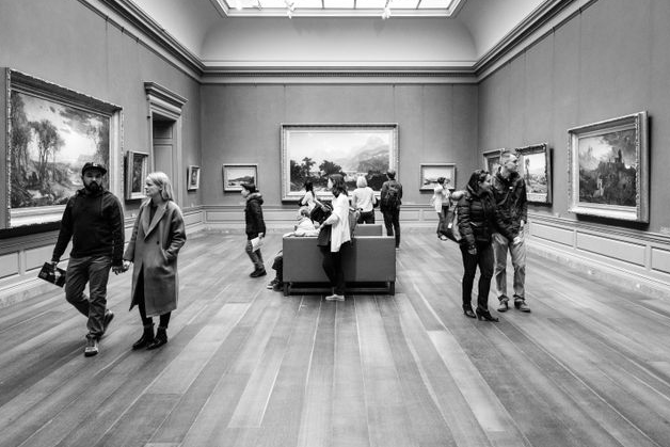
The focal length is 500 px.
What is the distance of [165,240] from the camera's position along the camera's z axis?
5.30 meters

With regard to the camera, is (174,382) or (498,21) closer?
(174,382)

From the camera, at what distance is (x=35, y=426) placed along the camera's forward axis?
3.64 m

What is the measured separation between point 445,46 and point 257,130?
289 inches

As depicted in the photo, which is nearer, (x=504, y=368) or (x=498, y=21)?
(x=504, y=368)

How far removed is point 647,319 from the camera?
6.53 meters

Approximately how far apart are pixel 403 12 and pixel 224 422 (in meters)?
16.0

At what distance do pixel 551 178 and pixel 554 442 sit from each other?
9.44 meters

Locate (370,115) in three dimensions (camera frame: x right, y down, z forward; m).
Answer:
(1.30, -3.91, 18.14)

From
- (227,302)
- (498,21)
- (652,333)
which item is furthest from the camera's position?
(498,21)

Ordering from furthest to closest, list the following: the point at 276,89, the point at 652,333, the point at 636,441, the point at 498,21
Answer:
the point at 276,89, the point at 498,21, the point at 652,333, the point at 636,441

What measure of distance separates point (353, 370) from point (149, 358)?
2.09m

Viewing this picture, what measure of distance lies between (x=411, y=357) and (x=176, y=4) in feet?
42.0

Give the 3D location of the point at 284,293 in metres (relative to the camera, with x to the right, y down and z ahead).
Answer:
(-0.83, 1.15, 8.15)

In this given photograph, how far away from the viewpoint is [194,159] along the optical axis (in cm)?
1726

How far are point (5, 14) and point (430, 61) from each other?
13700 mm

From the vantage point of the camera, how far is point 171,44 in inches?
547

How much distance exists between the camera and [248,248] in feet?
31.3

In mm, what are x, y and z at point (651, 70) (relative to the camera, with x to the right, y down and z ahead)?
(5045, -2433, 7973)

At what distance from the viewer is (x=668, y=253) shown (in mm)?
7611

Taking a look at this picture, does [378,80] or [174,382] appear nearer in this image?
[174,382]

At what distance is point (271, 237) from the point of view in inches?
668

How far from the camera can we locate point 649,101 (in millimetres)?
8042
